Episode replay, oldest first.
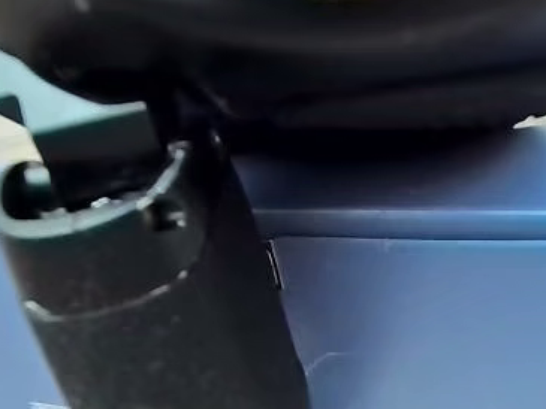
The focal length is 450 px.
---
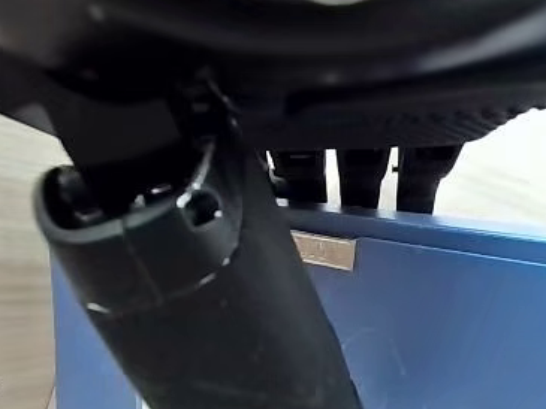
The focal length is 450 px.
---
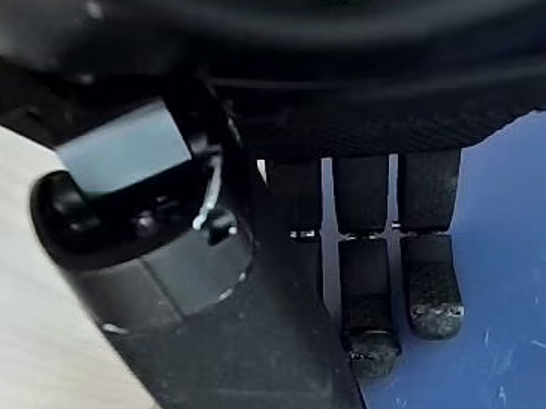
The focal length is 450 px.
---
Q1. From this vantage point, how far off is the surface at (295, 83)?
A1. 0.062 m

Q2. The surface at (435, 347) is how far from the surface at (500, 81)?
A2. 0.076 m

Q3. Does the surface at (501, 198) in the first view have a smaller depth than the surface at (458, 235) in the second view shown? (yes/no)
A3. yes

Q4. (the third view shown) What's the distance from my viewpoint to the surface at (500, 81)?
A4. 0.061 m

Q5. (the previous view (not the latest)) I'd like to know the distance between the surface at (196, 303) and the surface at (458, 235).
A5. 0.069 m

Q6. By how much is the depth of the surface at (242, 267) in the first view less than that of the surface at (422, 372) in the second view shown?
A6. 0.046 m

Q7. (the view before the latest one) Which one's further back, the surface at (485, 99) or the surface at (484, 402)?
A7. the surface at (484, 402)

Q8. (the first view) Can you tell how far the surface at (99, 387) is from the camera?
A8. 0.062 m

